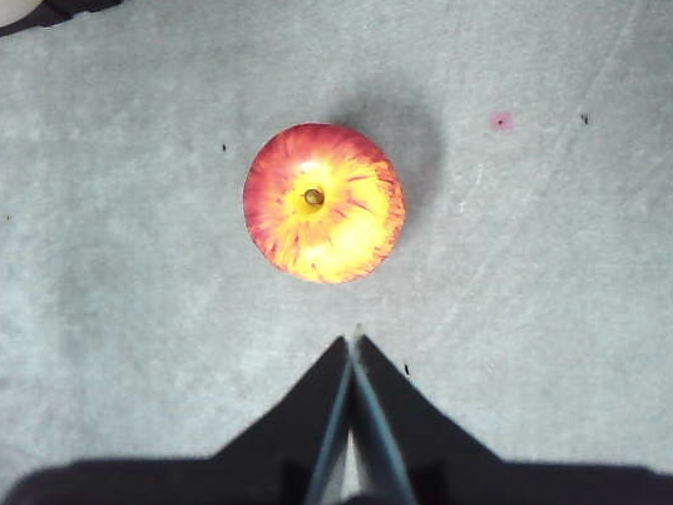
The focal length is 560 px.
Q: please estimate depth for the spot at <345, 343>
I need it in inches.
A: about 4.8 inches
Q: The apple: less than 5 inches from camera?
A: nope
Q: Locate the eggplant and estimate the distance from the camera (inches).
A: no eggplant in view
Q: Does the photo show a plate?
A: nope
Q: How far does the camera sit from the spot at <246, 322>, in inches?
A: about 13.3 inches
